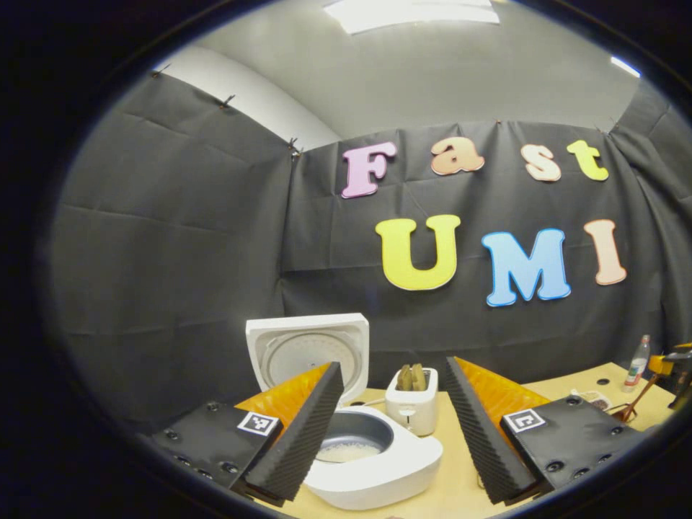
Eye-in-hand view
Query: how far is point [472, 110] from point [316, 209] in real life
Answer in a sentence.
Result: From point [316, 209] to point [472, 110] it is 2.41 meters.
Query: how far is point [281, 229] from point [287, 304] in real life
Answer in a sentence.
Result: From point [287, 304] to point [281, 229] it is 0.45 meters.
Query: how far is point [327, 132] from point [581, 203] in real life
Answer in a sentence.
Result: From point [581, 203] to point [327, 132] it is 3.13 meters.
